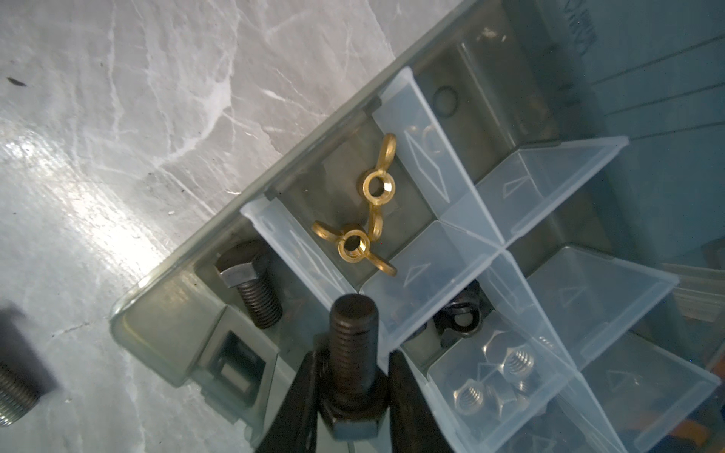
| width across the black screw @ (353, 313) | 1.4 centimeters |
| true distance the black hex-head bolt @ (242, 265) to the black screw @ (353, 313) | 6.2 centimeters |
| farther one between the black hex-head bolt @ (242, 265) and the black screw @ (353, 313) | the black hex-head bolt |
